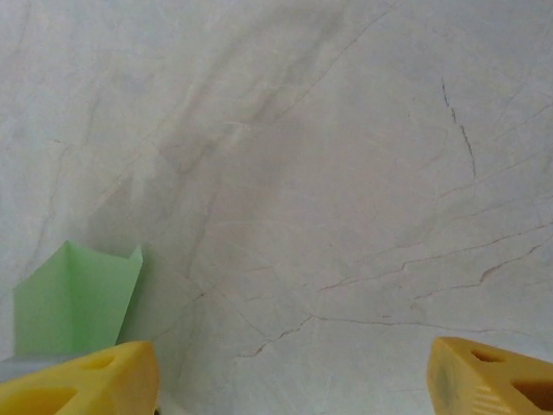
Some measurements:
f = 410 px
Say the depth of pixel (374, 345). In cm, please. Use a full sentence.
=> From where the picture was taken, pixel (374, 345) is about 20.8 cm away.
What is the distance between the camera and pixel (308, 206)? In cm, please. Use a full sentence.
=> Seen from the camera, pixel (308, 206) lies at a depth of 22.4 cm.
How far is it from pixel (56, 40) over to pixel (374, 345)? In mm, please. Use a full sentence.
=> The segment joining pixel (56, 40) and pixel (374, 345) has a length of 343 mm.
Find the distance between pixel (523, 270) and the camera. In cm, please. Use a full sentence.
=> Pixel (523, 270) appears at a camera distance of 16.9 cm.
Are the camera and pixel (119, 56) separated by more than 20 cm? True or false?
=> true
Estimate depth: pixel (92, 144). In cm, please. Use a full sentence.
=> The estimated depth of pixel (92, 144) from the camera is 32.7 cm.
